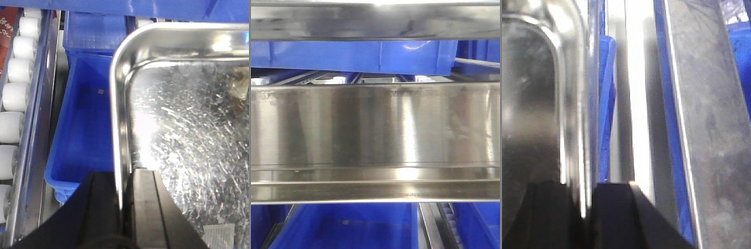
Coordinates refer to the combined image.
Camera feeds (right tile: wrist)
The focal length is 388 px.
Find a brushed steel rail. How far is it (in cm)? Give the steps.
Position in the image: (708, 126)
Edge pixels: (679, 127), (747, 111)
Apparent size = √((747 - 679)² + (127 - 111)²) = 70 px
Real size ≈ 4.1 cm
Depth = focal length · real size / apparent size = 388 · 4.1 / 70 = 22.7 cm
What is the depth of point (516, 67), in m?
0.207
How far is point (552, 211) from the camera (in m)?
0.099
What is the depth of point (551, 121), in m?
0.194
